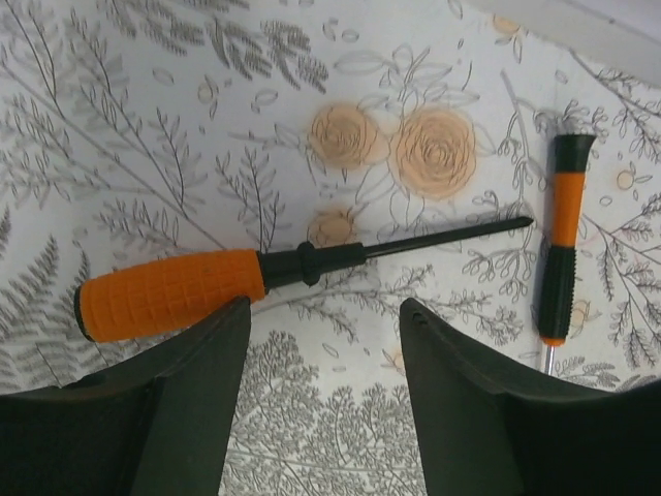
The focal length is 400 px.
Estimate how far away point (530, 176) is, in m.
0.18
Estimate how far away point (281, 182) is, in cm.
16.4
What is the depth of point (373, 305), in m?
0.18
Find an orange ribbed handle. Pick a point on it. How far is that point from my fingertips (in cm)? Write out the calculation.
Where the fingertips would meet: at (322, 304), depth ≈ 14.9 cm
Orange ribbed handle: at (166, 295), depth ≈ 14.1 cm
Ahead = object depth - fingertip depth = 14.1 - 14.9 = -0.8 cm
Right of the fingertips ≈ -5.5 cm
Down from the fingertips ≈ -0.4 cm
Distance = √(ahead² + right² + down²) = √((-0.8)² + (-5.5)² + (-0.4)²) = 5.6 cm
